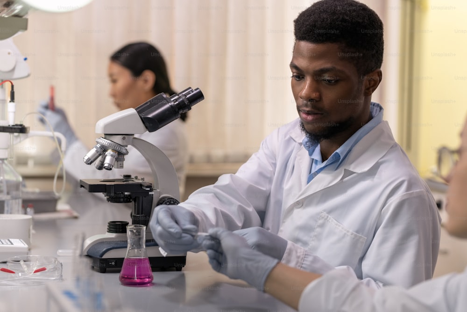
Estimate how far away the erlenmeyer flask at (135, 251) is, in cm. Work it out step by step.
Opposite edges: (136, 224), (136, 286)
Actual span ≈ 14.0 cm
Span in the image = 286 - 224 = 62 px
Focal length ≈ 530 px
Depth = focal length × actual span / span in the image = 530 × 14.0 / 62 = 119.7 cm
